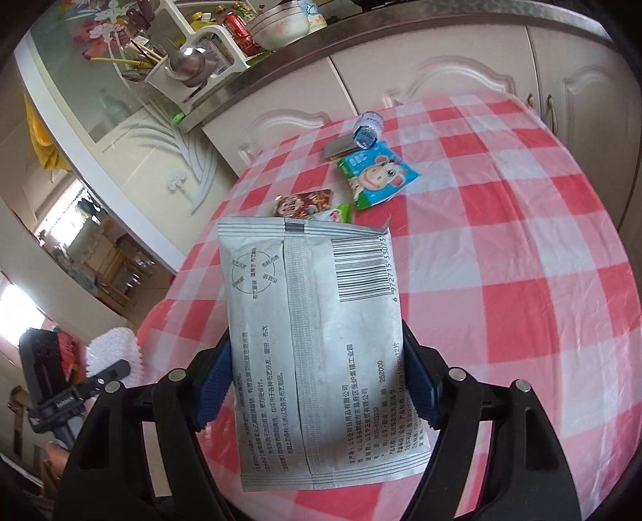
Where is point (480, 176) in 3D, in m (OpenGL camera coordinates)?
(0.165, 0.086, -0.199)

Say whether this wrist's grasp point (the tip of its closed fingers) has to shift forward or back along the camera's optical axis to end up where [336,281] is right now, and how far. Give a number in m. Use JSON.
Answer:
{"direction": "back", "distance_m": 0.024}

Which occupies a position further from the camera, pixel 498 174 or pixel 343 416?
pixel 498 174

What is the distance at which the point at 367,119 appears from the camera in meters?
0.290

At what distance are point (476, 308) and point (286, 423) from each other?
13.6 cm

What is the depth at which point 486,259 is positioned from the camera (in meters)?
0.153

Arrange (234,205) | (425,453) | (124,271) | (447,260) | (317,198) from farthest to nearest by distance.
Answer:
(124,271) > (234,205) > (317,198) > (447,260) > (425,453)

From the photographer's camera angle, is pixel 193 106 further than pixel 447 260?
Yes

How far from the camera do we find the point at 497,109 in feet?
0.824

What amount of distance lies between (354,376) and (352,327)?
0.022 meters

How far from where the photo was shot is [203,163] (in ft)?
2.135

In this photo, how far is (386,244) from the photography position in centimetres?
10.8

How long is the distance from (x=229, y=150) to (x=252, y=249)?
24.10 inches

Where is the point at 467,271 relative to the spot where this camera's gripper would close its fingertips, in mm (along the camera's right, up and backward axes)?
(109, 29, -28)

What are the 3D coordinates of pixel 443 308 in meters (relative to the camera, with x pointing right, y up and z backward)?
(0.087, -0.032, -0.151)

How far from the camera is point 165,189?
56.1cm

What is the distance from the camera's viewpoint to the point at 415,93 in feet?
1.195

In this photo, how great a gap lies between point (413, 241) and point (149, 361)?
1.237 ft

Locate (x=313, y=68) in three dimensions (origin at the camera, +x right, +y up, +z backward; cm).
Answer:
(-0.9, 38.2, -37.6)

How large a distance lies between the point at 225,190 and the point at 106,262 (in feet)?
6.348

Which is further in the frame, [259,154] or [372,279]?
[259,154]

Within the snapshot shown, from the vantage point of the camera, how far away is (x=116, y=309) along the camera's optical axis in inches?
72.05

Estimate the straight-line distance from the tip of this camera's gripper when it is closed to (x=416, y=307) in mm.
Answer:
76

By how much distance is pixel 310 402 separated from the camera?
91mm

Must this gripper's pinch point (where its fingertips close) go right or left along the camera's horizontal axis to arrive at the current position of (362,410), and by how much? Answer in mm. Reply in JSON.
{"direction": "right", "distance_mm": 19}

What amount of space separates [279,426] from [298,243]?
8.2cm

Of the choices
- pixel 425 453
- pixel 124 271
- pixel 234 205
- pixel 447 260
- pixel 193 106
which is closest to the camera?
pixel 425 453
